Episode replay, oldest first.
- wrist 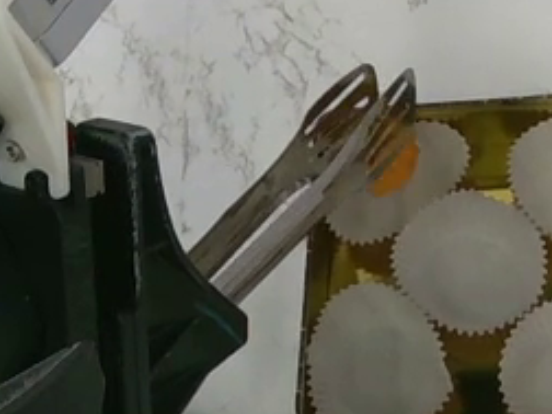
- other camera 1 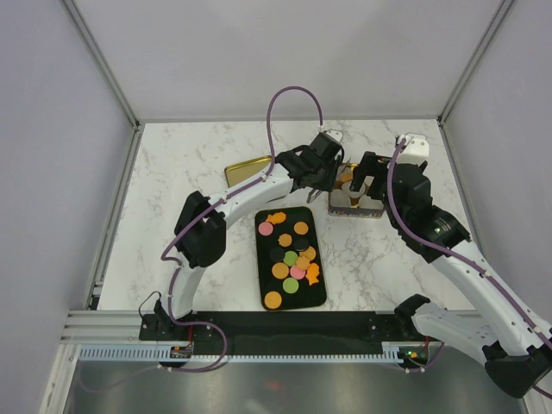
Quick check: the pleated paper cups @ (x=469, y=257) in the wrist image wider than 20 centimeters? No
